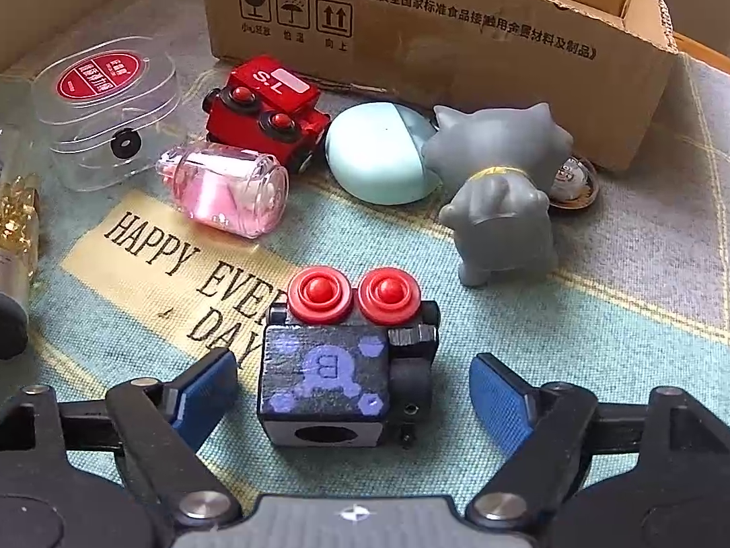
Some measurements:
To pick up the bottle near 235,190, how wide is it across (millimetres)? I'd put it at 32 millimetres.
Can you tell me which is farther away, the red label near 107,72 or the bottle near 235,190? The red label is more distant.
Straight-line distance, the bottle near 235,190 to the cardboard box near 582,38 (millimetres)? Straight line: 158 millimetres.
